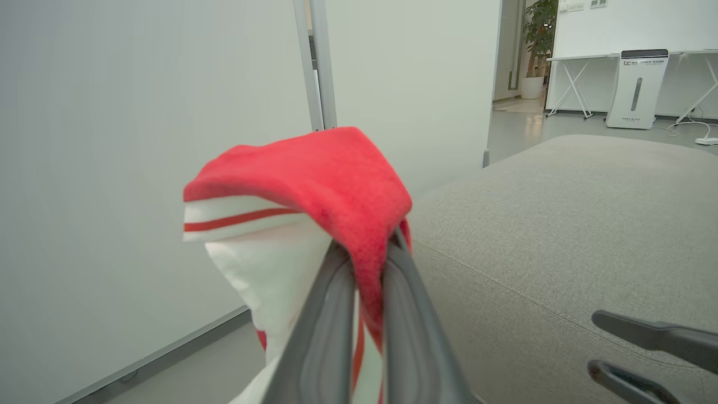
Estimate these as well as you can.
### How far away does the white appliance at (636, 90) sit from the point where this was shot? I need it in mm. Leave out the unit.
2438

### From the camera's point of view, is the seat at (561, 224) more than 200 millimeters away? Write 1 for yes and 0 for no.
1

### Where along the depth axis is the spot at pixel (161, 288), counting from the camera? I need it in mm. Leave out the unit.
598

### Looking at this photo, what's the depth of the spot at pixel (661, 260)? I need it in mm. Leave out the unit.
368

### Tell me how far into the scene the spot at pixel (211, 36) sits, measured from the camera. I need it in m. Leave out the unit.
0.552

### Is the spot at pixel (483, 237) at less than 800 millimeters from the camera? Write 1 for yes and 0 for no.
1

